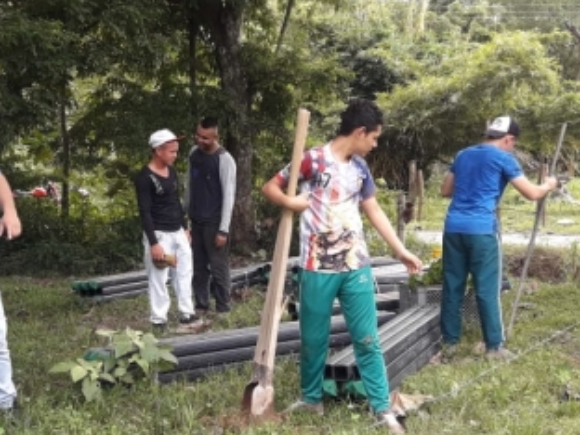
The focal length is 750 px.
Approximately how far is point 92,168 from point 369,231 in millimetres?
4771

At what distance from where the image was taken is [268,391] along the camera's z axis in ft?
13.8

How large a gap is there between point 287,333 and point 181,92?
5460 mm

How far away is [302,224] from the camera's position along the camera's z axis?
4178mm

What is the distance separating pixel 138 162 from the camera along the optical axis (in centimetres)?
1113

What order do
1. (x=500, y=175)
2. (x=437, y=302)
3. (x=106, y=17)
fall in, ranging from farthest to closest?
(x=106, y=17) > (x=437, y=302) > (x=500, y=175)

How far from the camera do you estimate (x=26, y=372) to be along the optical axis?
5.21m

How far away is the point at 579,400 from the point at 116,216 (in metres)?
8.69

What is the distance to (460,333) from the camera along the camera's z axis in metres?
6.09

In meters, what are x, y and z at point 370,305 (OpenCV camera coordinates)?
(0.45, 0.49, 4.17)

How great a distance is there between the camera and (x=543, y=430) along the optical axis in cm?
405

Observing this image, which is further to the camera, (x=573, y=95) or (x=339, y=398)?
(x=573, y=95)

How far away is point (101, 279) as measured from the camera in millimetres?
8049

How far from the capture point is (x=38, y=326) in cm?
691

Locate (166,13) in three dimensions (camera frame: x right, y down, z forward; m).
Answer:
(-1.56, -2.56, 9.56)

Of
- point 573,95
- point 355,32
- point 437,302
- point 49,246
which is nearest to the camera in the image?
point 437,302

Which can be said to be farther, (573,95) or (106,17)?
(573,95)

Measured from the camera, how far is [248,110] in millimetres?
10885

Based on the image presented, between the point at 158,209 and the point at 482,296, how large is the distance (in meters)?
2.70

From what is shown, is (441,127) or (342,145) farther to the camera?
(441,127)

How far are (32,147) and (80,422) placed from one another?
27.1ft

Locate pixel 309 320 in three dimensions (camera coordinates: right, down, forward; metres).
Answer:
(0.11, 0.58, 4.22)

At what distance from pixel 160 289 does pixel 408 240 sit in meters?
6.75
